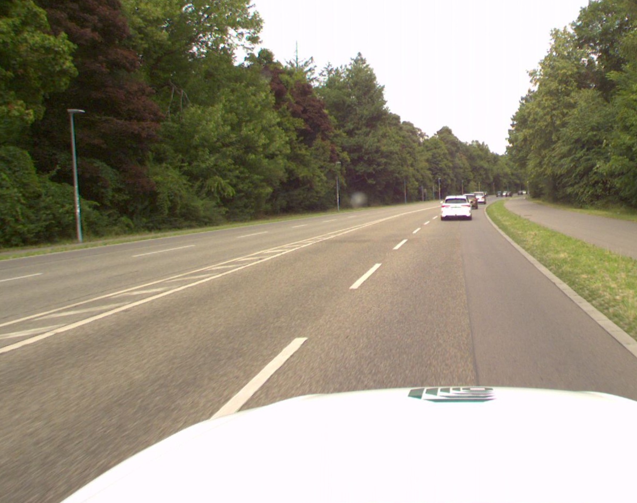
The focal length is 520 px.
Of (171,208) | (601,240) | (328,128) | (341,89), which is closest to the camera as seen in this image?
(601,240)

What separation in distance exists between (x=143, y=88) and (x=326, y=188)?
2769 cm

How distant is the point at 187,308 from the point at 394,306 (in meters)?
2.96

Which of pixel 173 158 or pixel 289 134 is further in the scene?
pixel 289 134

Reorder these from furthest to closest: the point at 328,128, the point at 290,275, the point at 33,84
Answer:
the point at 328,128
the point at 33,84
the point at 290,275

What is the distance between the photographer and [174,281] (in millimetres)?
10668

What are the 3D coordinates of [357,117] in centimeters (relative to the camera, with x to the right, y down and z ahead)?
(520, -1713, 6708)

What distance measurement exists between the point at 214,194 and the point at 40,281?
24.2 meters

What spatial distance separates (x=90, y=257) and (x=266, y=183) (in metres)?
26.6

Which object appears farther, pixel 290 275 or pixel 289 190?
pixel 289 190

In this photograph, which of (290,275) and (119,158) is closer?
(290,275)

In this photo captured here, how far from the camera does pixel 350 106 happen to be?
220 feet

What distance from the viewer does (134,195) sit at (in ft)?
96.7

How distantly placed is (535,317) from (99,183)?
25.4 metres

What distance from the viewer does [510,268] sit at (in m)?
9.78

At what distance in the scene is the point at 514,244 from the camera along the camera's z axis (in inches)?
568

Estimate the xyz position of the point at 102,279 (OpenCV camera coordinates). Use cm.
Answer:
(-393, 45, 1135)

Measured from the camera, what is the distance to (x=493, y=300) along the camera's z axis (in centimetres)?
697

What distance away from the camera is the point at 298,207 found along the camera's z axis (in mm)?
50817

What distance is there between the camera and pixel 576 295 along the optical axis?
7.00 meters

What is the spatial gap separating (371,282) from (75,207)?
1867 cm

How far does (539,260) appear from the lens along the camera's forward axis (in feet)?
35.3

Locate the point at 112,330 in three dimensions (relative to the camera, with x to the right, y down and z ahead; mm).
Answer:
(-2248, 856, 6872)
